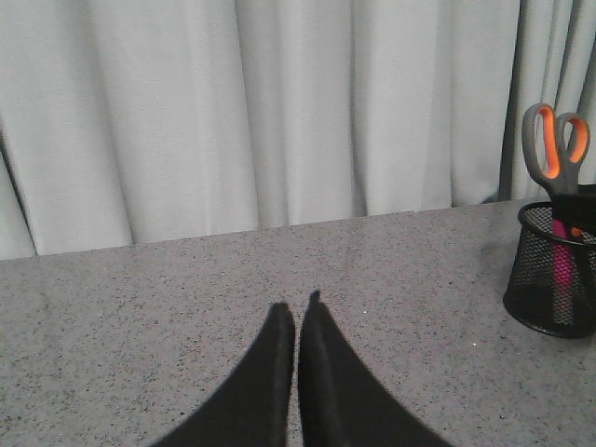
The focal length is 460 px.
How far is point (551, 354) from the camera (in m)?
0.391
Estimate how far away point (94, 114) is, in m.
0.500
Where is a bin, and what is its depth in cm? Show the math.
Pixel: (553, 270)
Endpoints: (549, 202), (549, 333)
Span in pixels = 333 - 202 = 131 px
Actual span ≈ 12.3 cm
Depth = focal length * actual span / span in pixels = 460 * 12.3 / 131 = 43.2 cm
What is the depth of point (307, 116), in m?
0.560
